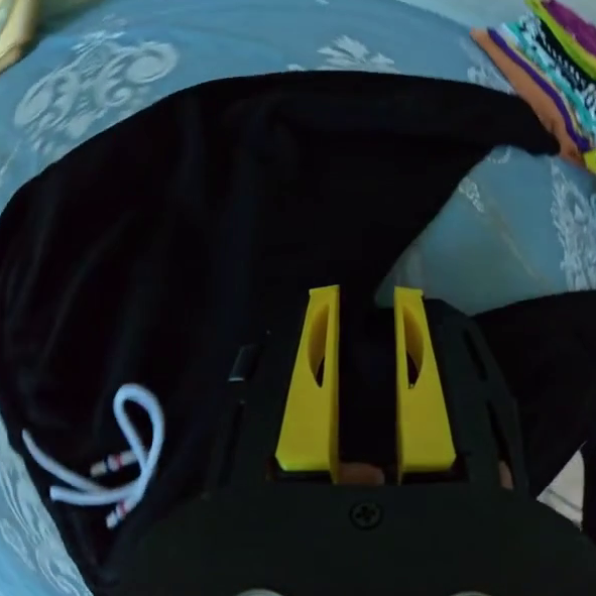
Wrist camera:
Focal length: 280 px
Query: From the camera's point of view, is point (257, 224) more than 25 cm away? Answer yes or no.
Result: yes
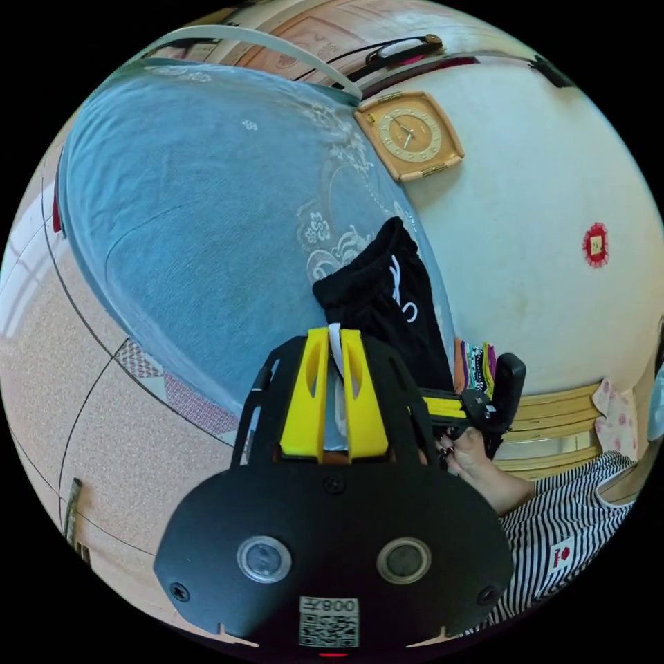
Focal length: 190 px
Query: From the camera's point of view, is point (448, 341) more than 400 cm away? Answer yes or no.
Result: no
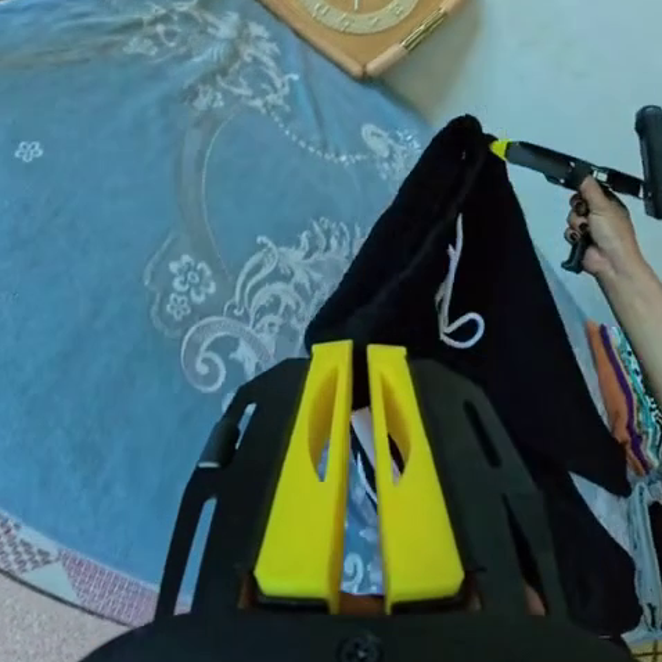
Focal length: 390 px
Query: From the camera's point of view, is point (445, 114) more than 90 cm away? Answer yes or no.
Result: yes
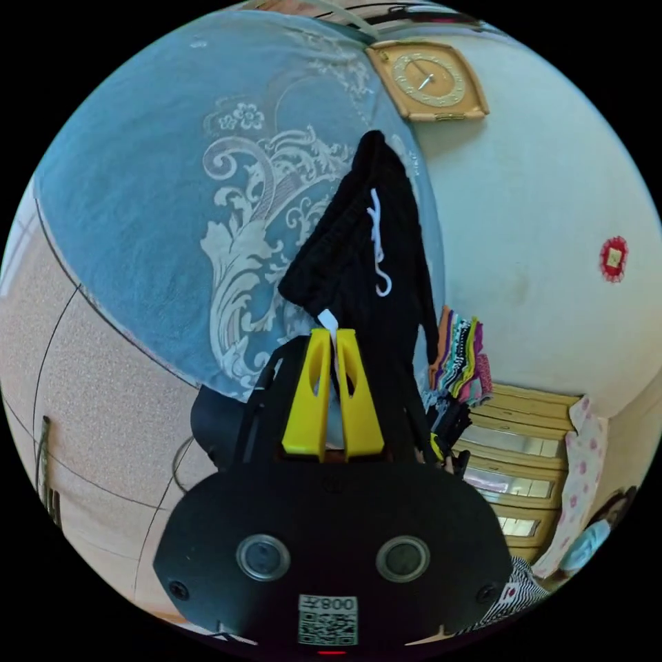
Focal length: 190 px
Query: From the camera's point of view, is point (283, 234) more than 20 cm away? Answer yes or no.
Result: yes
